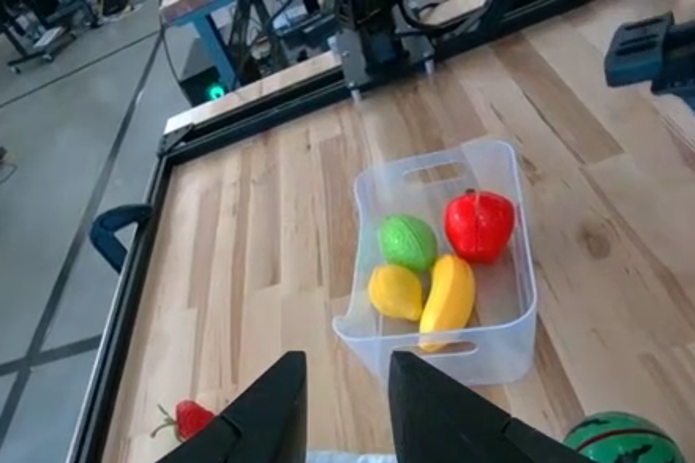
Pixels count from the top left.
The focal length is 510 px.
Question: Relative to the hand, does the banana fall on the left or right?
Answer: Easy: right.

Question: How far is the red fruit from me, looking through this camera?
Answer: Depth: 40 centimetres.

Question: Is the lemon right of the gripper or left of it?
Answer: That's right.

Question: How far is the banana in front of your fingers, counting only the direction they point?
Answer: Estimated 27 centimetres.

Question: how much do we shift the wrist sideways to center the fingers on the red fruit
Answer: 12 centimetres to the right.

